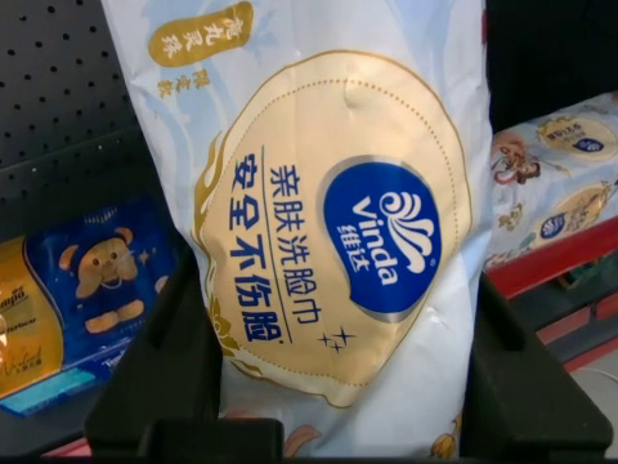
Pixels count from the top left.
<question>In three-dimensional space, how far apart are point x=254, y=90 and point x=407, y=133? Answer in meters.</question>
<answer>~0.029m</answer>
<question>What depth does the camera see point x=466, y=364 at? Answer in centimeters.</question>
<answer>The depth is 9.0cm.</answer>
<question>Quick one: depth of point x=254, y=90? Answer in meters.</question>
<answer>I'd estimate 0.079m.</answer>
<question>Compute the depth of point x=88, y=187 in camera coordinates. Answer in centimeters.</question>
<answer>It's roughly 49.3cm from the lens.</answer>
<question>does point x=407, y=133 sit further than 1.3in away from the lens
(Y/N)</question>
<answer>Y</answer>
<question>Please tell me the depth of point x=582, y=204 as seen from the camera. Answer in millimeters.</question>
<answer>357mm, roughly.</answer>
